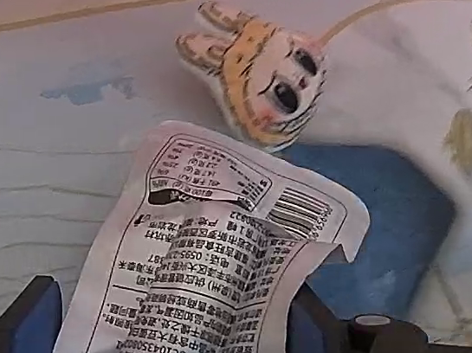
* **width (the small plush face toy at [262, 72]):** 0.053 metres
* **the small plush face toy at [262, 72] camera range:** 0.219 metres
